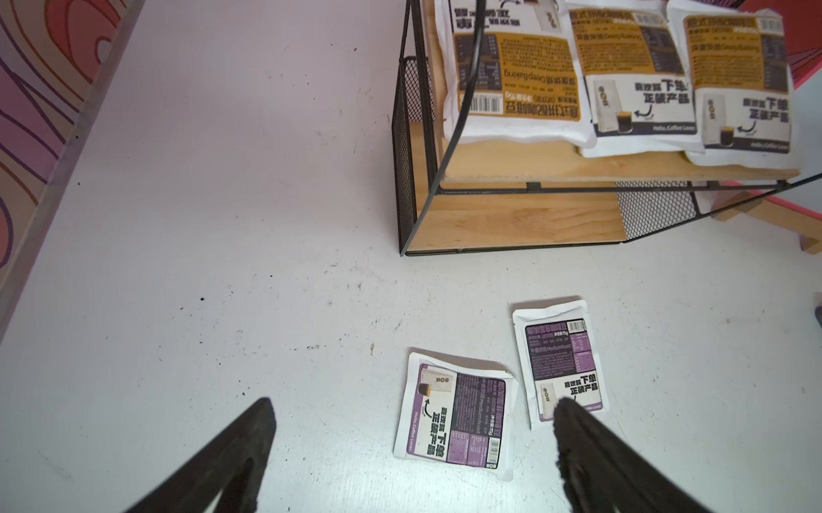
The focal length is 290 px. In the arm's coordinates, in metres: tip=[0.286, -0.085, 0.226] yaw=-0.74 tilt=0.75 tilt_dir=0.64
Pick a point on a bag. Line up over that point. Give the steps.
Bag: pixel (529, 105)
Spot straight below the gripper: (376, 361)
Gap right in the image ~ 0.078 m
Gap up in the image ~ 0.151 m
Image right, in the arm's axes = (cos(yaw), sin(yaw)) = (cos(-0.74), sin(-0.74)) = (0.738, -0.674)
Image up, in the arm's axes = (-sin(yaw), cos(yaw)) = (0.674, 0.738)
Move = gap right * image right + gap up * image up = 0.078 * (0.738, -0.674) + 0.151 * (0.674, 0.738) = (0.159, 0.059) m
Goal = tip + move = (0.286, -0.085) + (0.159, 0.059) = (0.445, -0.026) m
Distance to move = sqrt(0.159**2 + 0.059**2) = 0.170 m
Lined up before moving (within 0.02 m)? 0.170 >= 0.02, so no
